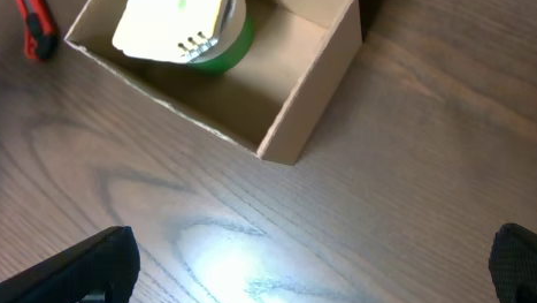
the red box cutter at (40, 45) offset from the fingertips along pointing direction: 33 centimetres
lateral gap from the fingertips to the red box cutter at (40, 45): left: 30 centimetres
